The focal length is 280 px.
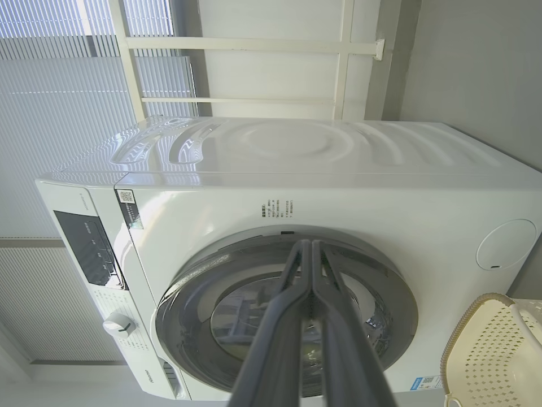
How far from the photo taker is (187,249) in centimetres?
42.5

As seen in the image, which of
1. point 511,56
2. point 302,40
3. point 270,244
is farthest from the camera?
point 302,40

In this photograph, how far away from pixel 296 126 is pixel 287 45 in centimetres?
59.8

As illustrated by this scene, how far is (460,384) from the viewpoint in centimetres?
46.8

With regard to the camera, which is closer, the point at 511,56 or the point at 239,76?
the point at 511,56

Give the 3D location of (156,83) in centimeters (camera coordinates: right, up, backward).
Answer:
(-43.3, 45.6, -109.3)

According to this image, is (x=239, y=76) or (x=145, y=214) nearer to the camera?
(x=145, y=214)

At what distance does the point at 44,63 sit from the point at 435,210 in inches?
57.32

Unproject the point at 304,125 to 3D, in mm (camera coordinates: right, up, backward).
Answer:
(69, 157, -555)

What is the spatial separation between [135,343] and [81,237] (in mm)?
250

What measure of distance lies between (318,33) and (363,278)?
3.098ft

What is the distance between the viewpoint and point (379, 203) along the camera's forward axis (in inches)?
14.77

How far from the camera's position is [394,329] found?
18.87 inches

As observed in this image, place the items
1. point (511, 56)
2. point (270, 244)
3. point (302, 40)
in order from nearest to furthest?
point (270, 244) → point (511, 56) → point (302, 40)

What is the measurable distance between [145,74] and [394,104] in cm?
94.2

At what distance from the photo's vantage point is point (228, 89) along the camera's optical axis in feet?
3.59

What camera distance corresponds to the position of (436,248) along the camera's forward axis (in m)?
0.42

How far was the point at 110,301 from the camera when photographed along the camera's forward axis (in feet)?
1.63

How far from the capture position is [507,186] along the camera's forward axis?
361 mm

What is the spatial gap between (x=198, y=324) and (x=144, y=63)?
978 mm

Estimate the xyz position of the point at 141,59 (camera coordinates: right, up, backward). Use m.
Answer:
(-0.469, 0.523, -1.046)

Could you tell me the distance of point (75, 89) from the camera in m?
1.17

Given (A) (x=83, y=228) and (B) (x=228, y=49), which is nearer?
(A) (x=83, y=228)
